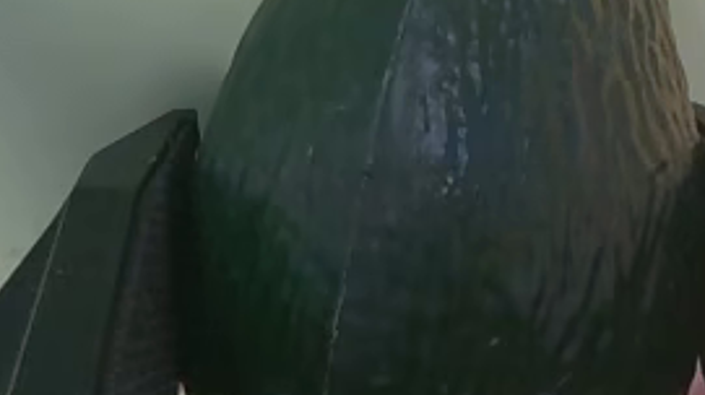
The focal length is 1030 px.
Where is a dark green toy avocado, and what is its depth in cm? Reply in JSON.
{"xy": [443, 302], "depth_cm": 9.1}
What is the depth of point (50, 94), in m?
0.126
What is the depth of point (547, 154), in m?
0.094
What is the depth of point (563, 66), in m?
0.096
